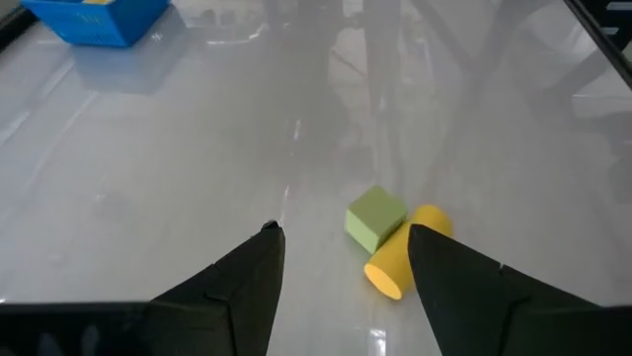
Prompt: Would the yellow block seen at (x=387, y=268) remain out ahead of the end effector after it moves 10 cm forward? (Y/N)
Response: N

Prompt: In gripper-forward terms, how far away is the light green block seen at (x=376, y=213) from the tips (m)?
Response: 0.097

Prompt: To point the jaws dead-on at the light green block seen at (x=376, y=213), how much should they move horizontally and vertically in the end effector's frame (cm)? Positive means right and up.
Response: (+2.8, -3.8)

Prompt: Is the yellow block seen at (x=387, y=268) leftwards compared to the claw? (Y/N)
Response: N

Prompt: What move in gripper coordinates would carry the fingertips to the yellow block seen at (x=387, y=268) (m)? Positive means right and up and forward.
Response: (+0.031, -0.060, +0.067)

